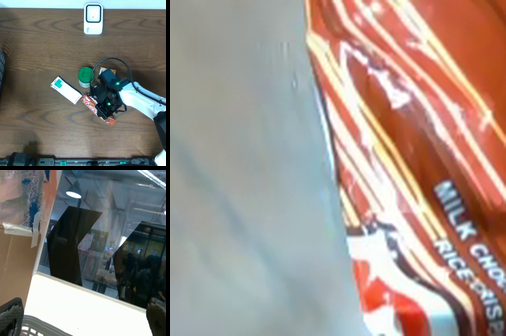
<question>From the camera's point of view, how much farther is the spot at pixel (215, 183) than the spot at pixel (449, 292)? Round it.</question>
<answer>0.07 m behind.</answer>
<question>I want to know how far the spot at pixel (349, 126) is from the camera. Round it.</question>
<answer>Close to 0.07 m.</answer>
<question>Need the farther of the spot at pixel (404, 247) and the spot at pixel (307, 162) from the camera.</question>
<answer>The spot at pixel (307, 162), by depth.</answer>
